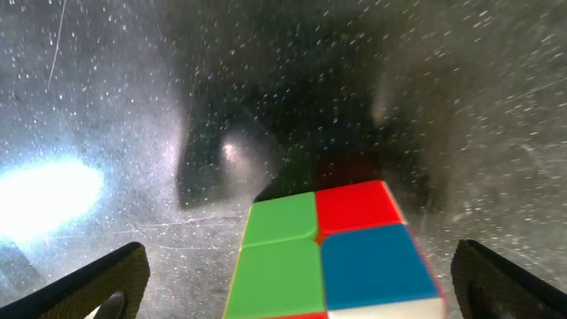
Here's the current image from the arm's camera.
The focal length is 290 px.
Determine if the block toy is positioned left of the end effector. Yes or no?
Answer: no
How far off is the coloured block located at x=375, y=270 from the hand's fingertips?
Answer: around 37 millimetres
